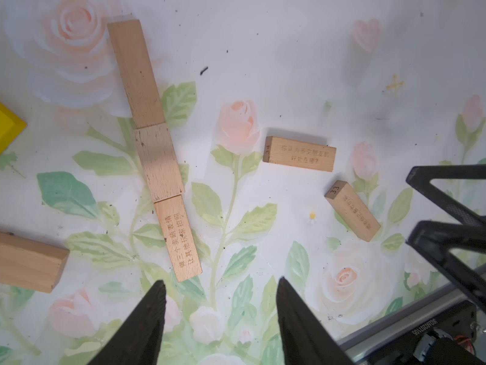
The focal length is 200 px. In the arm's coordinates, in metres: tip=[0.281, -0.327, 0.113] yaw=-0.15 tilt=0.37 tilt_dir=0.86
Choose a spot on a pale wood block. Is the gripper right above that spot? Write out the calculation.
Pale wood block: at (289, 152)
Where the gripper would land: (200, 213)
Offset right in the image ≈ 0.089 m
Offset up in the image ≈ 0.055 m
Image right, in the arm's axes = (cos(yaw), sin(yaw)) = (cos(-0.15), sin(-0.15)) = (0.989, -0.149)
Image up, in the arm's axes = (-sin(yaw), cos(yaw)) = (0.149, 0.989)
Move = offset right × image right + offset up × image up = 0.089 × (0.989, -0.149) + 0.055 × (0.149, 0.989) = (0.096, 0.041) m
Goal = tip + move = (0.281, -0.327) + (0.096, 0.041) = (0.377, -0.286) m
Distance to move = √(0.096² + 0.041²) = 0.104 m
Lined up (within 0.02 m)? 0.104 ≥ 0.02, so no
